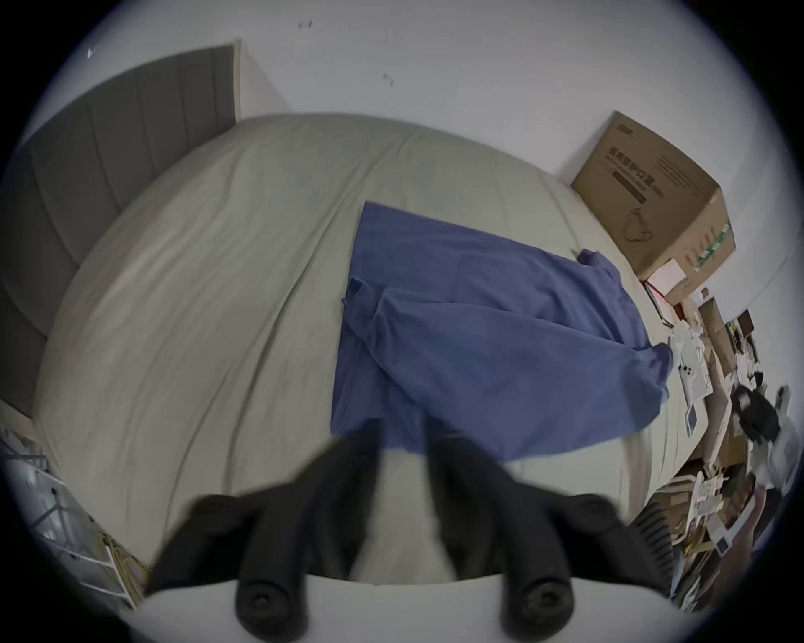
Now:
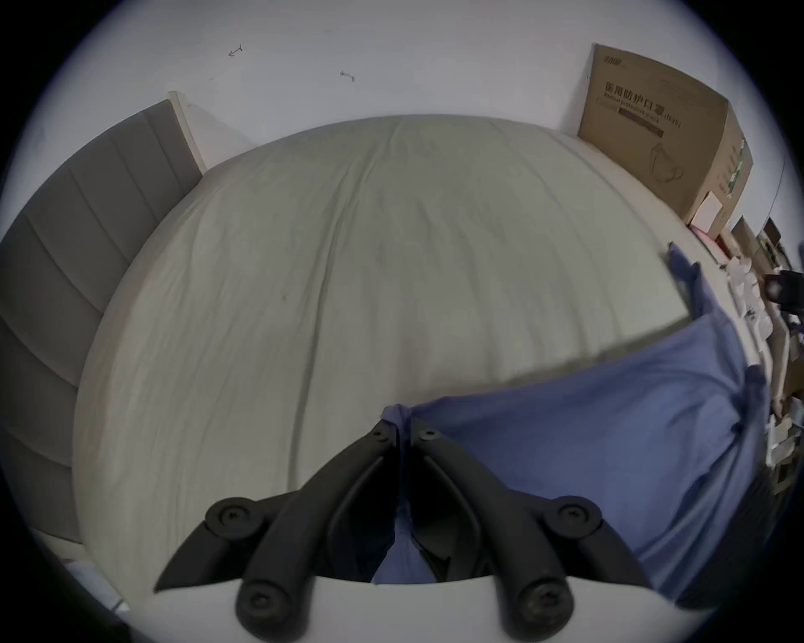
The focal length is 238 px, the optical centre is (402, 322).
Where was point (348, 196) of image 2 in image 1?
[358, 179]
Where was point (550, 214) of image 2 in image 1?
[497, 229]
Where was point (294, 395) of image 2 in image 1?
[296, 279]
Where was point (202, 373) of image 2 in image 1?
[230, 259]
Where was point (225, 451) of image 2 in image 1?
[235, 305]
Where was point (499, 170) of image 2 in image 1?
[475, 191]
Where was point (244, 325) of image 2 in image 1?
[270, 237]
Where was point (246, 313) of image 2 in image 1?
[272, 230]
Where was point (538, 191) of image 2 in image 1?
[497, 213]
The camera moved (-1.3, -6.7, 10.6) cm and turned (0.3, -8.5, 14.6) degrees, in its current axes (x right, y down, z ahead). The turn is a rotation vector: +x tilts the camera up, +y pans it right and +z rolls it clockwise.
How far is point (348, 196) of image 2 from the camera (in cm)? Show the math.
Match in image 1: (358, 179)
Lens distortion: too large to triangulate
Depth by eye ≈ 26.7 cm
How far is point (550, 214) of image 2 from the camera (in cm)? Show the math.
Match in image 1: (497, 229)
Lens distortion: too large to triangulate
Depth by eye ≈ 23.9 cm
